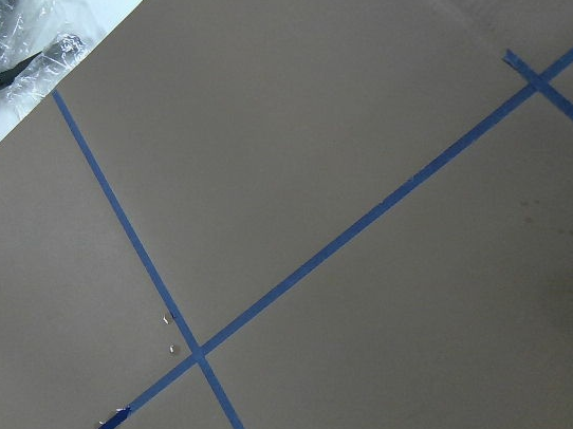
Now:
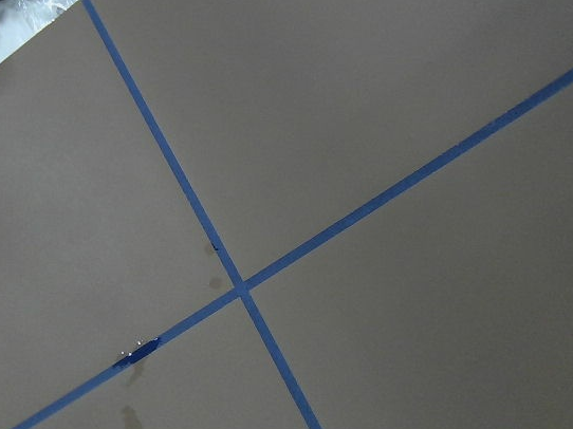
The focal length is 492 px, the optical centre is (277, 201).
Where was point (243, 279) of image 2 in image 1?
[199, 345]
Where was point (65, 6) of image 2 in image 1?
[44, 95]
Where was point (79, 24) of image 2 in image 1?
[50, 115]
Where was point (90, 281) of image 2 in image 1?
[68, 354]
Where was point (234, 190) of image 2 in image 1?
[187, 260]
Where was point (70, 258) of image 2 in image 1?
[50, 333]
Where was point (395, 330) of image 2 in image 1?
[337, 387]
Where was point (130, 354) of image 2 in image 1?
[105, 423]
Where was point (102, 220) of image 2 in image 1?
[75, 295]
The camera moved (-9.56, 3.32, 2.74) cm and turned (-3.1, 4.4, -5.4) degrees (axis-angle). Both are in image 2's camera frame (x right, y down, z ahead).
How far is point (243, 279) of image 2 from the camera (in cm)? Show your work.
Match in image 1: (199, 345)
Lens distortion: small
Corrected for the turn = (199, 345) rotated by (3.1, -4.4, 5.4) degrees = (149, 309)
Disparity in x = 149 - 243 = -94 px
Pixels from centre = 149 - 277 = -128 px
Depth = (focal length * move right - pixels from centre * move ahead) / disparity = (492 * (-9.56) - (-128) * 2.74) / (-94) = (-4703.52 - (-350.72)) / (-94) = -4352.8 / (-94) = 46.3 cm
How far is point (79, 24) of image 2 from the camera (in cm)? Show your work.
Match in image 1: (50, 115)
Lens distortion: small
Corrected for the turn = (50, 115) rotated by (3.1, -4.4, 5.4) degrees = (10, 59)
Disparity in x = 10 - 79 = -69 px
Pixels from centre = 10 - 277 = -267 px
Depth = (focal length * move right - pixels from centre * move ahead) / disparity = (492 * (-9.56) - (-267) * 2.74) / (-69) = (-4703.52 - (-731.58)) / (-69) = -3971.94 / (-69) = 57.6 cm
